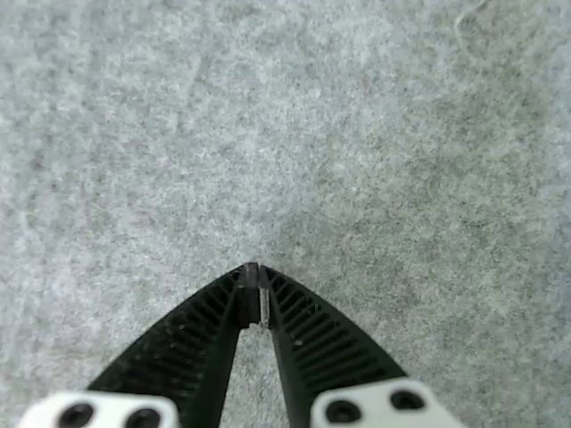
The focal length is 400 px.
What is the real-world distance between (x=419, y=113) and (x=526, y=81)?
0.037 metres

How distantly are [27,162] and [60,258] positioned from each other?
0.033 metres

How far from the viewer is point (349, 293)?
13.7 centimetres

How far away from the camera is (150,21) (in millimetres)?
128

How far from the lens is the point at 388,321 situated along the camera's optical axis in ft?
0.454

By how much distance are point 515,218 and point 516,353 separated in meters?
0.047

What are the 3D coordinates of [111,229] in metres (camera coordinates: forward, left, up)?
(0.134, 0.054, -0.006)

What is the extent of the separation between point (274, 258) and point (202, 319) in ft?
0.135

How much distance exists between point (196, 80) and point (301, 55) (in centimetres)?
3.4

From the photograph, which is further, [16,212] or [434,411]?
[16,212]

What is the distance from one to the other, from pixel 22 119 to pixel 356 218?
4.43 inches

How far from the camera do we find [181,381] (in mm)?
81

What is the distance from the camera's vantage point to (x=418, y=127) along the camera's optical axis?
133mm

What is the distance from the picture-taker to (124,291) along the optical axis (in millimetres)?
136

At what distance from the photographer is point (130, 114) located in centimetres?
13.1

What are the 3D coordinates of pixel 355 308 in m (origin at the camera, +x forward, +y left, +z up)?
(0.138, -0.027, -0.033)

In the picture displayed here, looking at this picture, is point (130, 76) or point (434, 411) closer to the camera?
point (434, 411)

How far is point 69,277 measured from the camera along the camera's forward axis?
0.135m

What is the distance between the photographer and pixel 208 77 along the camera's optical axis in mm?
130

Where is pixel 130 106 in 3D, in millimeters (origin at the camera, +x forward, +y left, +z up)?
(131, 46, 33)
